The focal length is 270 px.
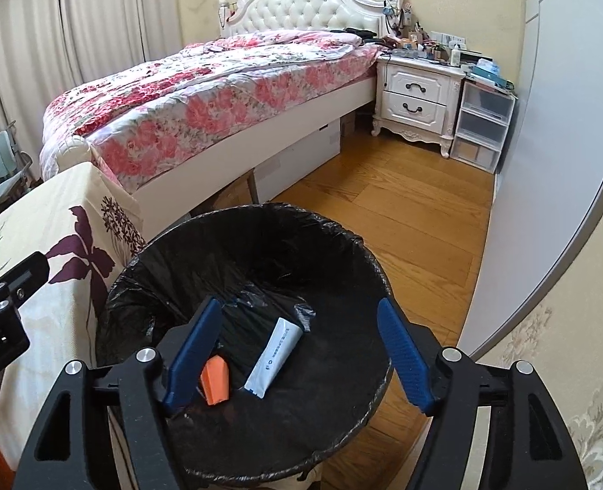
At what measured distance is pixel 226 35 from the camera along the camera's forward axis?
2164 mm

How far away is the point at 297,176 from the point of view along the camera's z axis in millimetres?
1308

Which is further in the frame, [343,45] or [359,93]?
[359,93]

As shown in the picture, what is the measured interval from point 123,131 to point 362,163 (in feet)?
3.969

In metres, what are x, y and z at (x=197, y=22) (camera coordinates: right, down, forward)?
(-1.254, -2.645, 2.253)

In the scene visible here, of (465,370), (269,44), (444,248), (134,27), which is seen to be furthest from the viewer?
(134,27)

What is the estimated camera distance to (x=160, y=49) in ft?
7.050

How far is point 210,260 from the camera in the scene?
0.313 metres

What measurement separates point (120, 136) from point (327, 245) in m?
0.596

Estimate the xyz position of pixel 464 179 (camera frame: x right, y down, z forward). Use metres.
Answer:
(0.919, -0.356, 1.301)

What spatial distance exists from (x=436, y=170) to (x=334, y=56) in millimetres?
837

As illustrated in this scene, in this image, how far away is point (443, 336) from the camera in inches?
28.75

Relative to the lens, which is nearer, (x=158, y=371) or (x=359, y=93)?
(x=158, y=371)

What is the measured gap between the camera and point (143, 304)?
0.248 metres

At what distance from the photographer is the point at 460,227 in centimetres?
105.0

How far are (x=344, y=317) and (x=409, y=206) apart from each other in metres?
1.034

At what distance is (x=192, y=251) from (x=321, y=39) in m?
1.468

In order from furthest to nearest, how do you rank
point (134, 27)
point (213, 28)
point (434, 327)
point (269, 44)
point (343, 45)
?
point (213, 28) > point (134, 27) > point (269, 44) > point (343, 45) > point (434, 327)

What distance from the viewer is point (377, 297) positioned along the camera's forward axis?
222 mm

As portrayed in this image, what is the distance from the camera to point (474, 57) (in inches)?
45.07

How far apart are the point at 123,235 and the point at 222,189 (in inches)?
25.14

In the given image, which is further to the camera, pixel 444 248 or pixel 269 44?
pixel 269 44

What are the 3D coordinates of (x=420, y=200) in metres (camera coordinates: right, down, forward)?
(0.567, -0.208, 1.191)
